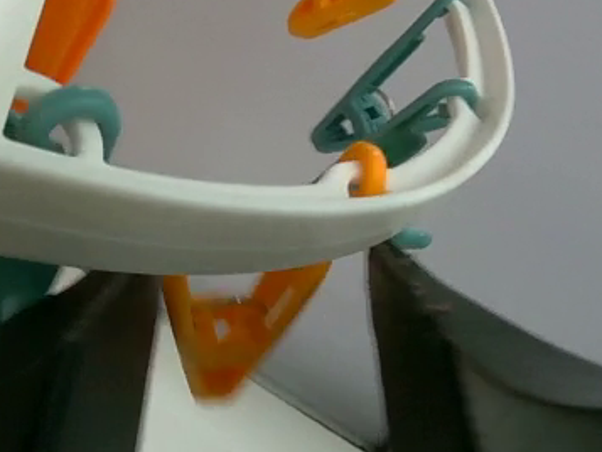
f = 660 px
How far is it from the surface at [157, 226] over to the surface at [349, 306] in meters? 0.553
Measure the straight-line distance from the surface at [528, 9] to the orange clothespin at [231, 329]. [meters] 0.394
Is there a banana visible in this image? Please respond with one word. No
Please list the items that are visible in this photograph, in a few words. White plastic frame, orange and teal clips, dark gripper fingers
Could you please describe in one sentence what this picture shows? The picture shows a close view of a curved white plastic frame with orange and teal clips attached to it, with blurred dark gripper fingers in the foreground and a plain grey background.
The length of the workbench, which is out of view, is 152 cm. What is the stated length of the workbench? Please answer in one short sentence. The stated length of the workbench is 152 cm.
